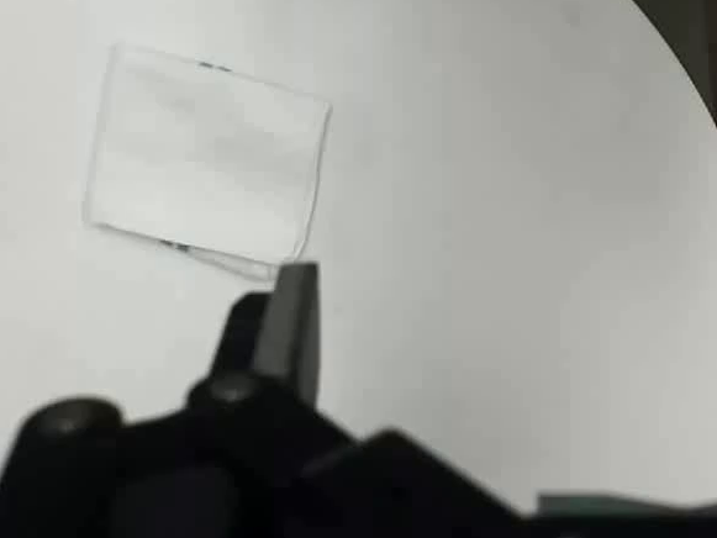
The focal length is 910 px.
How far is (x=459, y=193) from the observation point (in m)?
0.699

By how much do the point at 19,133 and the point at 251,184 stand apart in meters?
0.187

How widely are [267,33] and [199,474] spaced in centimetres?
59.9

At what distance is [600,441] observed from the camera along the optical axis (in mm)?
741

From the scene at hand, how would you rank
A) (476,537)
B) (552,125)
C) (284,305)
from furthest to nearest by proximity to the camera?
(552,125), (284,305), (476,537)

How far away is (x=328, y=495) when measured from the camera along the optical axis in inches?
3.63

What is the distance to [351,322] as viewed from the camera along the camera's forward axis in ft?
2.419

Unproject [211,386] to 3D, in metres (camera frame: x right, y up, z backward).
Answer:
(-0.019, -0.015, -0.118)

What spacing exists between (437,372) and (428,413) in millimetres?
37

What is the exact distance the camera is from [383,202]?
706mm

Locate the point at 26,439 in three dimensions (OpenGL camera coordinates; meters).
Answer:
(-0.038, -0.019, -0.107)

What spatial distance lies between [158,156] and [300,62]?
0.439ft

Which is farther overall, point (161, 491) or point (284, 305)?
point (284, 305)

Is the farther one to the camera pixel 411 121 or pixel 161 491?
pixel 411 121

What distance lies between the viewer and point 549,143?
68.2cm

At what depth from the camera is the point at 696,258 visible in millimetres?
697

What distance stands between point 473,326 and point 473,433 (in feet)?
0.302

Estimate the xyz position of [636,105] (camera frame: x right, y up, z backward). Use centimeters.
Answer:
(21.0, 12.4, -66.9)

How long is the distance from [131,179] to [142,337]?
0.134m

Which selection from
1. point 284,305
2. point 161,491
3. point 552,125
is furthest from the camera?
point 552,125

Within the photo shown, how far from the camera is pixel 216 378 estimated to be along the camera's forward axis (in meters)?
0.120

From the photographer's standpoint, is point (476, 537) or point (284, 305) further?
point (284, 305)

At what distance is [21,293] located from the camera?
75.7 cm
